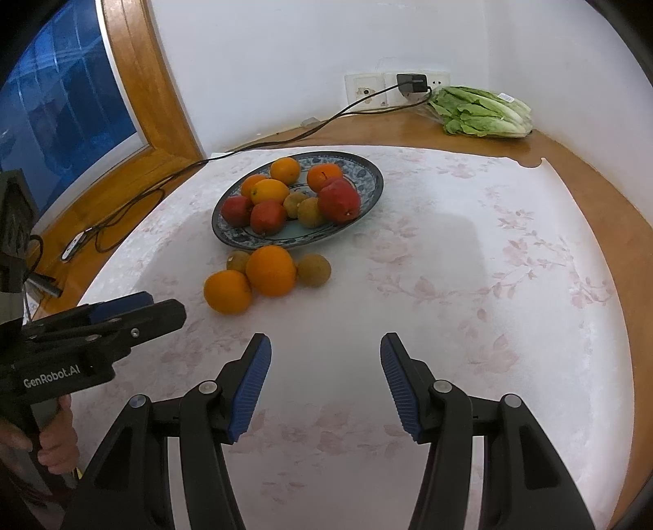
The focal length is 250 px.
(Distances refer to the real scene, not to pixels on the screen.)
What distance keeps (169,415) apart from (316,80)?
55.5 centimetres

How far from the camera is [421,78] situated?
0.36 m

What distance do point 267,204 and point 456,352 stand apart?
7.08 inches

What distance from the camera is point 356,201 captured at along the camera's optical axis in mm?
178

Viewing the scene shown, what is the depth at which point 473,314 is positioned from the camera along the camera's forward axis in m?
0.14

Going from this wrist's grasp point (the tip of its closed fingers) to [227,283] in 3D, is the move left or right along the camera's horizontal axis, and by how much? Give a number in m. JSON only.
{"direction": "left", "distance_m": 0.067}

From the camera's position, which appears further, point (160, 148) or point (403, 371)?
point (160, 148)

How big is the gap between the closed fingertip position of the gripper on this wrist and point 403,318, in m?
0.05

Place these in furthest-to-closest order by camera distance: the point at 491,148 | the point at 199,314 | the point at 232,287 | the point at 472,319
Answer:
the point at 491,148, the point at 199,314, the point at 232,287, the point at 472,319

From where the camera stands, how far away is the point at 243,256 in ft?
0.61

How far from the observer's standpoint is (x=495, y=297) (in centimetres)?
14.3

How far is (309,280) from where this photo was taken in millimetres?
169

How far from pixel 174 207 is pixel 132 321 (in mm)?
279

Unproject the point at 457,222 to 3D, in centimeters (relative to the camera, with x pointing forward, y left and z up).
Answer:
(19.4, -11.3, 4.5)

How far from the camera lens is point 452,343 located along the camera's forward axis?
5.24 inches

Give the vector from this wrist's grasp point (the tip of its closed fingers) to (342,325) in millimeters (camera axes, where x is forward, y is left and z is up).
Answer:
(27, -9, 5)

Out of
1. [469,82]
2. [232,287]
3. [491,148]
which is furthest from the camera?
[469,82]

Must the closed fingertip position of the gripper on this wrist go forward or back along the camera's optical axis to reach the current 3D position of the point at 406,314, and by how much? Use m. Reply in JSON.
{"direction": "forward", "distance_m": 0.023}

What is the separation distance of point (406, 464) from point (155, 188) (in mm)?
594

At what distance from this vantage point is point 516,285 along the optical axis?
0.14m

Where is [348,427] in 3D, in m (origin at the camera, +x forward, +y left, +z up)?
(0.115, -0.012, -0.081)

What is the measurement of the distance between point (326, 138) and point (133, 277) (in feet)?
1.18

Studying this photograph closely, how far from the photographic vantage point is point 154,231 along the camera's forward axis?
0.29 meters

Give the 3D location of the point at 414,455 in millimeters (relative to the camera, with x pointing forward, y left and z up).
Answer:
(98, -45, -91)

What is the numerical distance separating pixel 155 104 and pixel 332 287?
50.0 cm

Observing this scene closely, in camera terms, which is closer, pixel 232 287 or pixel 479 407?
pixel 479 407

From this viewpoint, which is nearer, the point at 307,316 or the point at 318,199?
the point at 307,316
